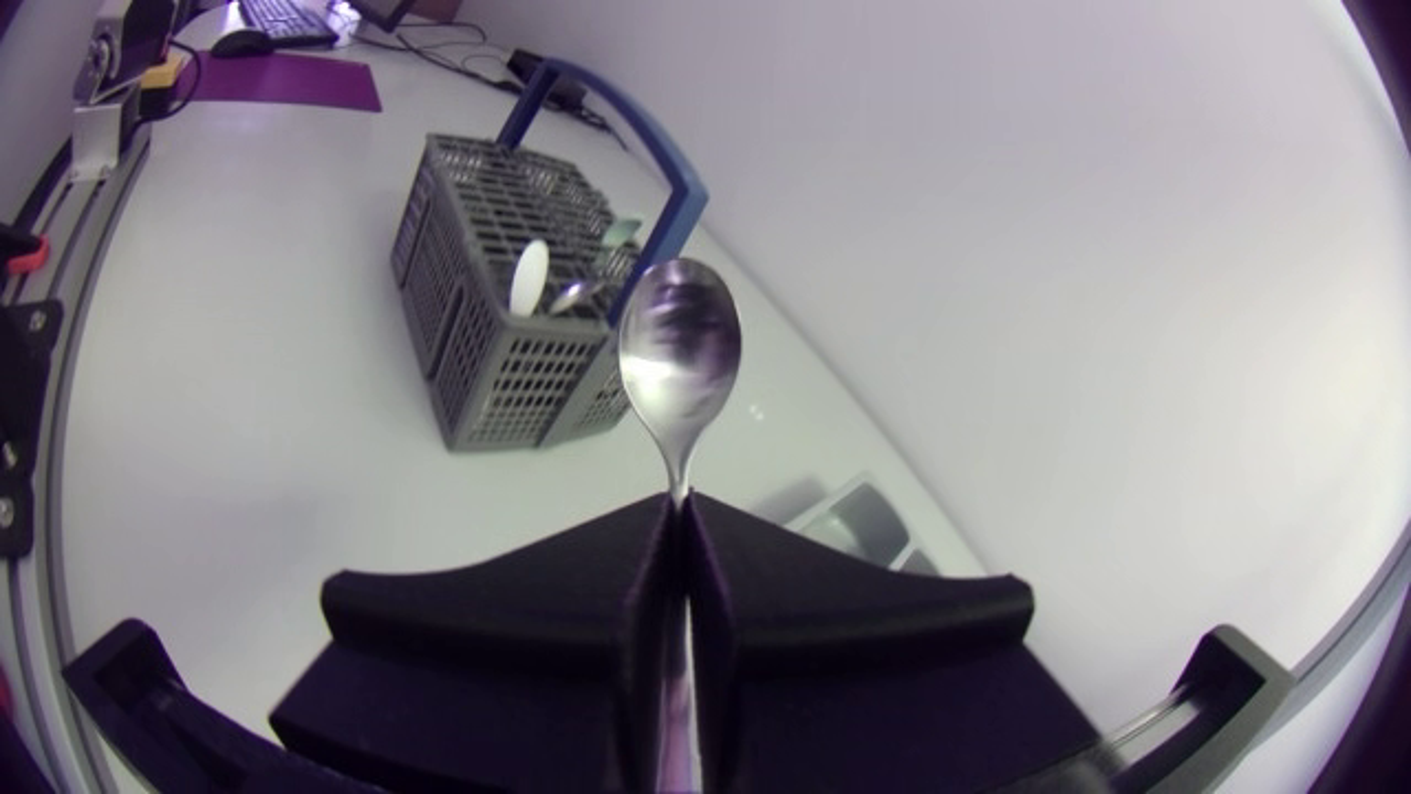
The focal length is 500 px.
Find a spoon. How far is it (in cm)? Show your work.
Location: (677, 331)
Endpoints: (625, 384), (733, 384)
Apparent size = 733 - 625 = 108 px
Actual size ≈ 2.5 cm
Distance from the camera = focal length × actual size / apparent size = 500 × 2.5 / 108 = 11.6 cm
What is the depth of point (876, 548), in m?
0.450
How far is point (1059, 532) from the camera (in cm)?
55.0
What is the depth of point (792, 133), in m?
0.777
